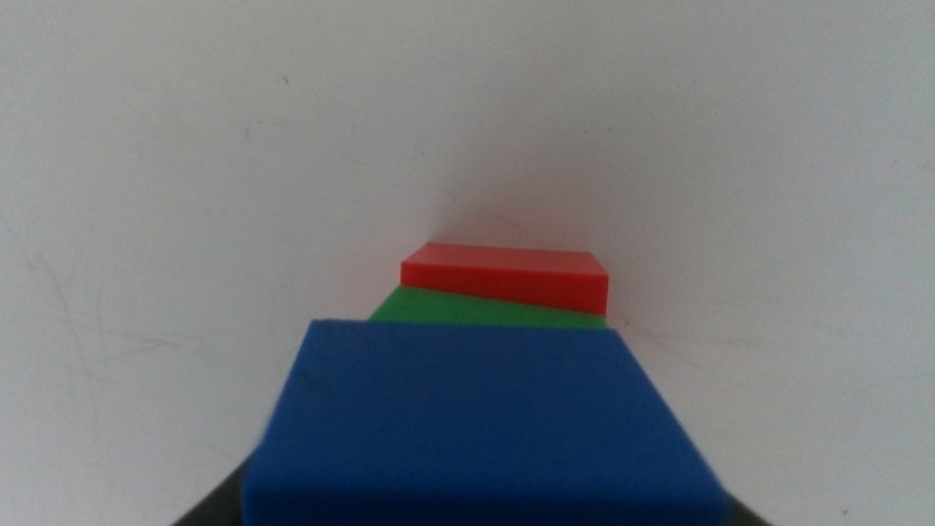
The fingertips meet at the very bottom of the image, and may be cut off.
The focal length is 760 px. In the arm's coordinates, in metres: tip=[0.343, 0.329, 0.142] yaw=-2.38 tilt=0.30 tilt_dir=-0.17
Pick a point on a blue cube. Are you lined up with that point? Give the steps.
Blue cube: at (480, 471)
Going straight down, the gripper lands at: (461, 501)
Offset right in the picture ≈ 0.005 m
Offset up in the picture ≈ 0.011 m
Picture right, in the arm's axes = (cos(yaw), sin(yaw)) = (cos(-2.38), sin(-2.38)) = (-0.724, -0.690)
Picture up, in the arm's axes = (-sin(yaw), cos(yaw)) = (0.690, -0.724)
Move = offset right × picture right + offset up × picture up = 0.005 × (-0.724, -0.690) + 0.011 × (0.690, -0.724) = (0.004, -0.011) m
New position = tip + move = (0.343, 0.329) + (0.004, -0.011) = (0.347, 0.318) m
Distance to move = √(0.004² + (-0.011)²) = 0.012 m
Lined up (within 0.02 m)? 0.012 < 0.02, so yes
